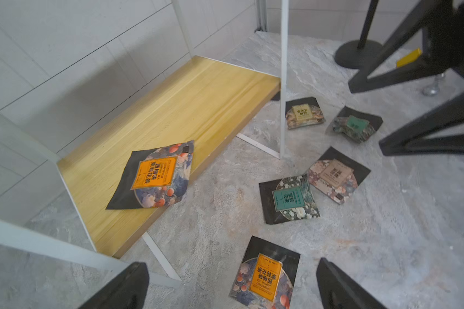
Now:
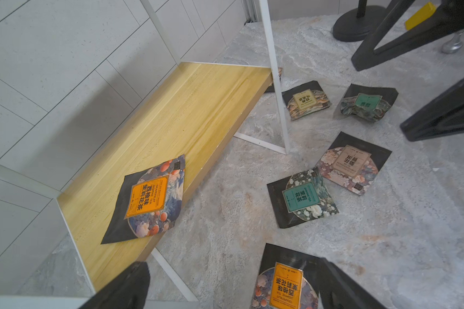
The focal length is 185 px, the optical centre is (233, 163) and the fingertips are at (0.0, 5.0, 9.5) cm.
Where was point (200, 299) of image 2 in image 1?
[184, 279]
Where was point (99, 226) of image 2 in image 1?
[103, 194]
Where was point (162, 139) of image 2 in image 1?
[172, 123]
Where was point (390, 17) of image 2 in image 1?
[385, 52]
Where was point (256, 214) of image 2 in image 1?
[246, 208]
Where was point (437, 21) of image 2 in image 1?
[418, 65]
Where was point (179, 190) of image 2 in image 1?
[186, 170]
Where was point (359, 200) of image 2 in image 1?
[338, 208]
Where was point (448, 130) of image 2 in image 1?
[413, 151]
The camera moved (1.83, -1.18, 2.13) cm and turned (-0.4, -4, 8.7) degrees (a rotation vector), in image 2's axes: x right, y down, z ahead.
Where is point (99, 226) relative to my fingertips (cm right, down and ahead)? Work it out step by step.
Same point in image 1: (103, 194)
Lens distortion: small
With the camera's turn undone = (103, 194) rotated by (0.4, 4, -8.7) degrees = (127, 209)
Shift in x = 127 - 99 = 28 px
Pixels from centre = 127 - 233 = -106 px
Depth = (focal length × move right - pixels from centre × move ahead) / shift = (185 × 1.83 - (-106) × 2.13) / 28 = (338.55 - (-225.78)) / 28 = 564.33 / 28 = 20.2 cm
Right of the camera ≈ -14.7 cm
Down from the camera ≈ 6.4 cm
Offset = (right, down, depth) - fingertips = (-14.7, 6.4, 20.2) - (0.0, 5.0, 9.5) = (-14.7, 1.4, 10.7) cm
Between the fingers? no
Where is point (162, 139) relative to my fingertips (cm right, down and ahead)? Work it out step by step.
Same point in image 1: (172, 123)
Lens distortion: small
With the camera's turn undone = (172, 123) rotated by (0.4, 4, -8.7) degrees = (181, 131)
Shift in x = 181 - 162 = 19 px
Pixels from centre = 181 - 233 = -52 px
Depth = (focal length × move right - pixels from centre × move ahead) / shift = (185 × 1.83 - (-52) × 2.13) / 19 = (338.55 - (-110.76)) / 19 = 449.31 / 19 = 23.6 cm
Right of the camera ≈ -9.1 cm
Down from the camera ≈ -2.9 cm
Offset = (right, down, depth) - fingertips = (-9.1, -2.9, 23.6) - (0.0, 5.0, 9.5) = (-9.1, -7.9, 14.1) cm
Between the fingers? no
